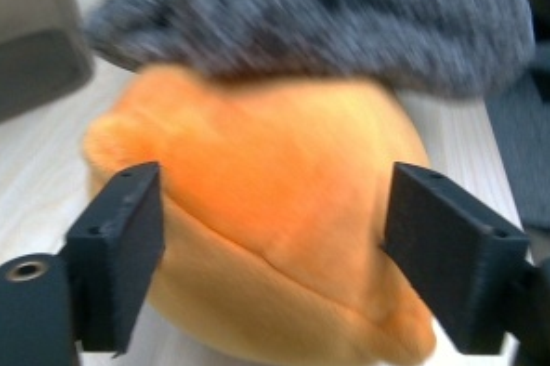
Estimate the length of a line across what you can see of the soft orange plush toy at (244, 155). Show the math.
Real size: about 10.6 cm
Edge pixels: (88, 158), (424, 153)
Size in pixels = sqrt((424 - 88)^2 + (158 - 153)^2) = 336 px
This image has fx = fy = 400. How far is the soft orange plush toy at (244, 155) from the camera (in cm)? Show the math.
Depth = focal length * real size / size in pixels = 400 * 10.6 / 336 = 12.6 cm
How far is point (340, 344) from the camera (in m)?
0.095
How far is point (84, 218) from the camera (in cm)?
7.2
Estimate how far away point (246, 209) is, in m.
0.097
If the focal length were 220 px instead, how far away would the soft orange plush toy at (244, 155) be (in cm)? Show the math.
Depth = focal length * real size / size in pixels = 220 * 10.6 / 336 = 6.9 cm
